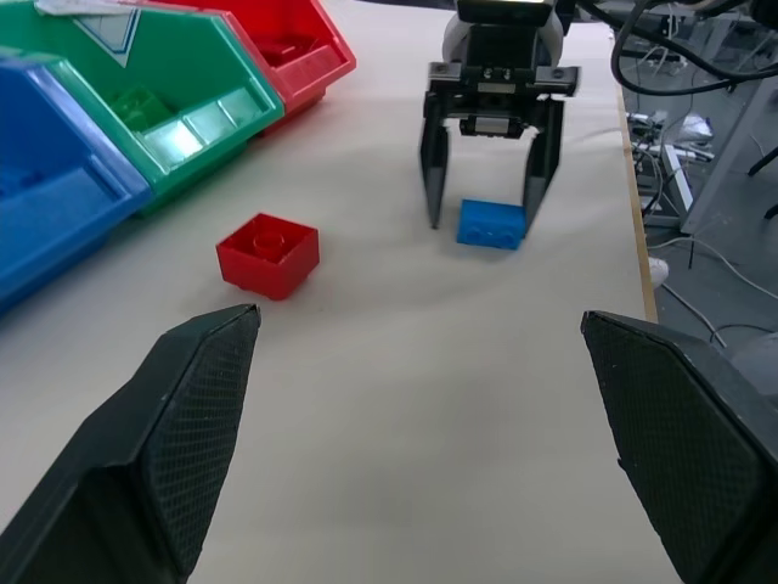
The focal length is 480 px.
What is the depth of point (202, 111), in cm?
25.2
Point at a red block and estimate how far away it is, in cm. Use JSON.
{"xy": [269, 256], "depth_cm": 19.7}
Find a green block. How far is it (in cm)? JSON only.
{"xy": [196, 116], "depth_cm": 24.8}
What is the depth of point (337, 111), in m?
0.370
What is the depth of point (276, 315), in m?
0.196
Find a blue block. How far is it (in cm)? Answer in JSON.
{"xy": [488, 224], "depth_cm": 23.1}
